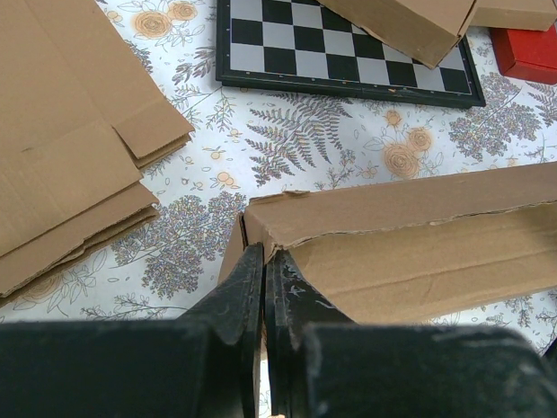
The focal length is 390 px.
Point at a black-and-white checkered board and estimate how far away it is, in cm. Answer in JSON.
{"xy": [294, 48], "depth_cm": 42.4}
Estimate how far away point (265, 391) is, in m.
0.078
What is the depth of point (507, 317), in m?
0.379
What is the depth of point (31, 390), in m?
0.030
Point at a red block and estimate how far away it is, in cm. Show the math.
Pixel: (526, 49)
Edges: (529, 30), (530, 80)
Size in the image = sqrt((530 - 529)^2 + (80 - 30)^2) = 50 px
Real size ≈ 6.8 cm
Distance = focal length * real size / size in the image = 390 * 6.8 / 50 = 53.0 cm
